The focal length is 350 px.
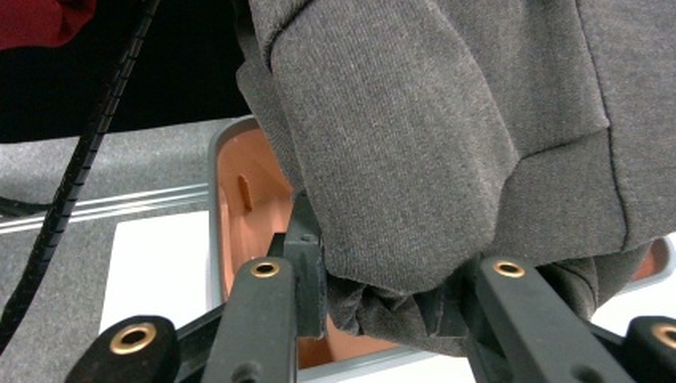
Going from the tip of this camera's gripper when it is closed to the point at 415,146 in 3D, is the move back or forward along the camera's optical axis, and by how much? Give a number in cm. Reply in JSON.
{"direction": "back", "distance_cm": 3.6}

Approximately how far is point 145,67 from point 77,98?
0.261 metres

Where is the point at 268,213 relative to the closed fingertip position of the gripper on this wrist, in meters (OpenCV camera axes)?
(-0.070, 0.010, 0.199)

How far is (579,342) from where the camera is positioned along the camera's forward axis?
5.4 cm

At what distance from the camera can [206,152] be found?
4.340 feet

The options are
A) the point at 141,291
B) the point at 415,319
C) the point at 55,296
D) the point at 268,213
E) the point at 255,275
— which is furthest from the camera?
the point at 55,296

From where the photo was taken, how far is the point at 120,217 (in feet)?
3.679

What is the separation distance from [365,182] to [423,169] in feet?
0.043

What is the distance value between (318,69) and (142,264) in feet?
0.860

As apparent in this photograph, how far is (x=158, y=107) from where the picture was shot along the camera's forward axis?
1.311 metres

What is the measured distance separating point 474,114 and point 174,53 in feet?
4.296

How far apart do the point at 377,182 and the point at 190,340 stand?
50 millimetres

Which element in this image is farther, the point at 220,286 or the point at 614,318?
the point at 614,318

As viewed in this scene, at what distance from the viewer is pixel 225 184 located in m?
0.260

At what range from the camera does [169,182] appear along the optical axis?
4.048 ft

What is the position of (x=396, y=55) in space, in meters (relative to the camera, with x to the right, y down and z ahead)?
(0.013, -0.030, 0.074)

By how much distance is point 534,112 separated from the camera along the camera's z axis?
0.096m

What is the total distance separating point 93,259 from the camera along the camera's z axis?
101.3 cm

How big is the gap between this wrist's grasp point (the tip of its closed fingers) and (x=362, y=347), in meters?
0.156

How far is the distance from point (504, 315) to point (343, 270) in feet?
0.115

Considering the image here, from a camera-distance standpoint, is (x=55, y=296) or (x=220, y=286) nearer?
(x=220, y=286)

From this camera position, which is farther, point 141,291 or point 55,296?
point 55,296

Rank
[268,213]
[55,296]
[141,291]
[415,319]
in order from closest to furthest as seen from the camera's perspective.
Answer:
[415,319]
[141,291]
[268,213]
[55,296]

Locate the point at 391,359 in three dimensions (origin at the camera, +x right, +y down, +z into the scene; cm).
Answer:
(2.3, 7.1, 14.7)

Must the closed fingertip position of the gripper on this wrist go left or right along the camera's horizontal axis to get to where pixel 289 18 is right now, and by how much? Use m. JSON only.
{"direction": "left", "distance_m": 0.019}

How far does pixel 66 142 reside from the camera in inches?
52.71

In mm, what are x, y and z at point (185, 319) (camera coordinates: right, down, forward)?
(-107, 91, 245)
